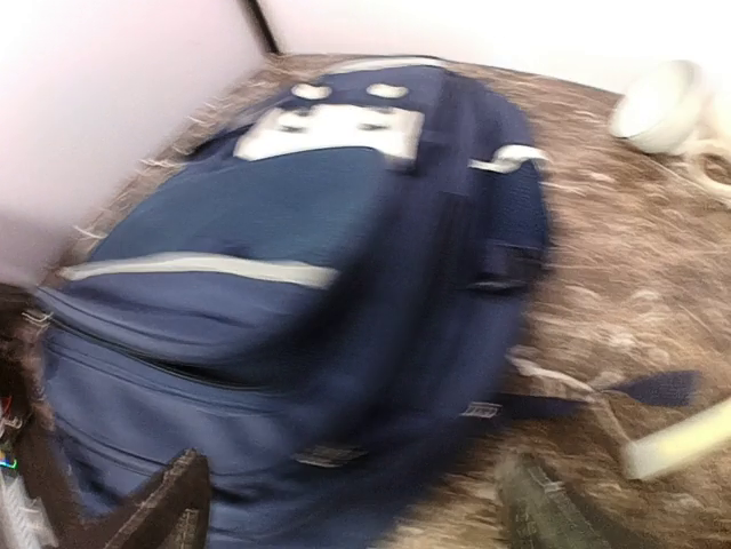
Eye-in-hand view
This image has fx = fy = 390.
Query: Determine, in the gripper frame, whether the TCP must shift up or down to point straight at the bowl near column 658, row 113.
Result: It's up in the gripper's frame.
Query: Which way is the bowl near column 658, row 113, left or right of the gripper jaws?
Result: For the bowl near column 658, row 113, it's right.
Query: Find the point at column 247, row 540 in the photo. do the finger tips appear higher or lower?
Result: The finger tips are higher in the photo.
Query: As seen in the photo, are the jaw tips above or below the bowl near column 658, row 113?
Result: The jaw tips appear below the bowl near column 658, row 113 in the photo.
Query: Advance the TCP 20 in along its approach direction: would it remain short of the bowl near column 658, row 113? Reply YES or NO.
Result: NO.
